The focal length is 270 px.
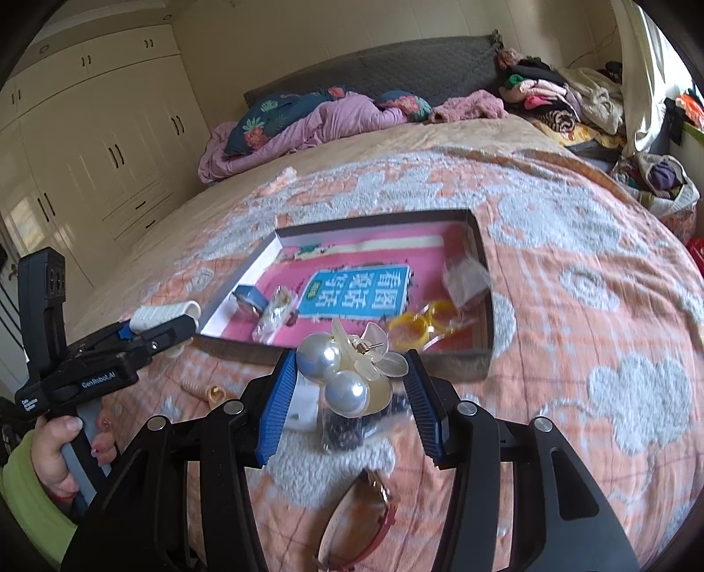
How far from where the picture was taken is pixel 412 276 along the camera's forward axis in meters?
0.30

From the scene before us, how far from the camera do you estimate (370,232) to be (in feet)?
1.25

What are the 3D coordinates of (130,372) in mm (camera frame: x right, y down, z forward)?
(-129, 49, 114)

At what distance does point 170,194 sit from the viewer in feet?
6.64

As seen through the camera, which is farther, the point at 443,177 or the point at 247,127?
the point at 247,127

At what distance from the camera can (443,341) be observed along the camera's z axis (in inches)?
8.30

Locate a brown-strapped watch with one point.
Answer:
(356, 523)

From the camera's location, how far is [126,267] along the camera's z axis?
808mm

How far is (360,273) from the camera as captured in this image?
32.6cm

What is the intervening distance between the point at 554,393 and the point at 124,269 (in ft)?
4.05

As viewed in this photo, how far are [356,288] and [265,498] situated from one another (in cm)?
23.2

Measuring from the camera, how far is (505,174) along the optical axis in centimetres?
47.4

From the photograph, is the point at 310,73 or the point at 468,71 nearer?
the point at 468,71

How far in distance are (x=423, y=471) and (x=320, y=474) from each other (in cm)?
7.6

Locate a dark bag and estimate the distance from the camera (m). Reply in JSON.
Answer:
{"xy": [342, 429], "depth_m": 0.175}

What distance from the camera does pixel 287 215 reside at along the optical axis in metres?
0.54

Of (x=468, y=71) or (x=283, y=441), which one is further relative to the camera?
(x=468, y=71)

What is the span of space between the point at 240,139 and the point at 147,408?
1520 millimetres

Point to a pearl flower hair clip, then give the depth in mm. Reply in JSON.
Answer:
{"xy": [342, 373], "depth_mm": 109}

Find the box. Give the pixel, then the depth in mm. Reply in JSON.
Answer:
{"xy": [433, 253], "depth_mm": 324}

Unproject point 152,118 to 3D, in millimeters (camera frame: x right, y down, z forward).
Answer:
(-1835, -1583, 1619)
